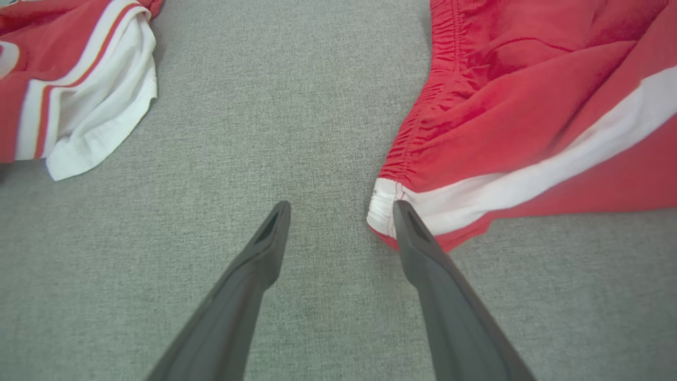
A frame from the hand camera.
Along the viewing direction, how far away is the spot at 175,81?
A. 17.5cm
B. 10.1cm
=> A
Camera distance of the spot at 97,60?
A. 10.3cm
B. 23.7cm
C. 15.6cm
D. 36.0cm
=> C
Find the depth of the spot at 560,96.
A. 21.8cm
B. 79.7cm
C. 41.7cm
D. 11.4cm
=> D
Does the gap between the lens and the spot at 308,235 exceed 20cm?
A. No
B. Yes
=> A
